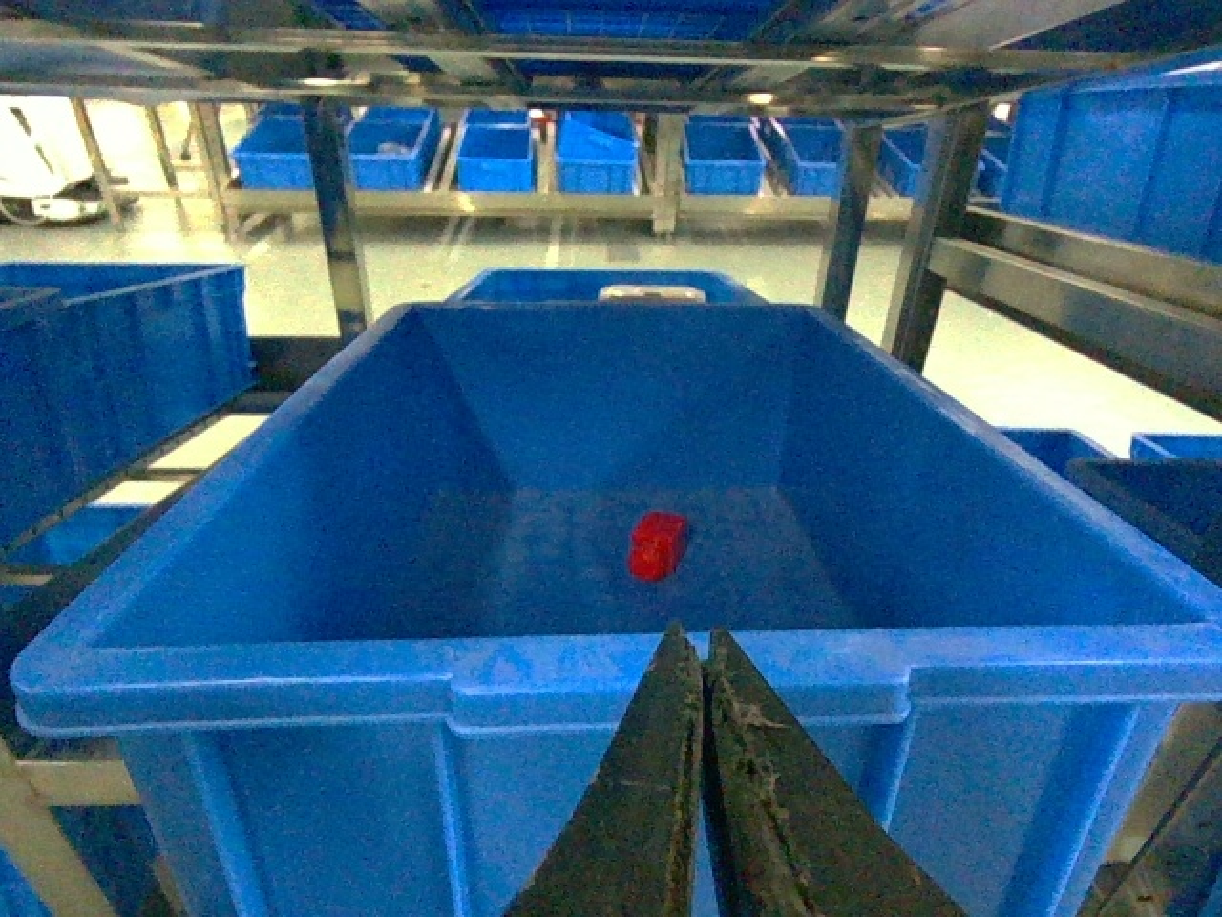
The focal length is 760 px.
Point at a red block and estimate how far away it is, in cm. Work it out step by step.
Position in the image: (659, 545)
Endpoints: (652, 581), (663, 513)
Apparent size = √((663 − 652)² + (581 − 513)²) = 69 px
Physical size ≈ 5.3 cm
Depth = focal length × physical size ÷ apparent size = 760 × 5.3 ÷ 69 = 58.4 cm
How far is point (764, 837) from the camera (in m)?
0.067
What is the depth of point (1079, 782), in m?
0.236
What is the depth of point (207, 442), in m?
0.987
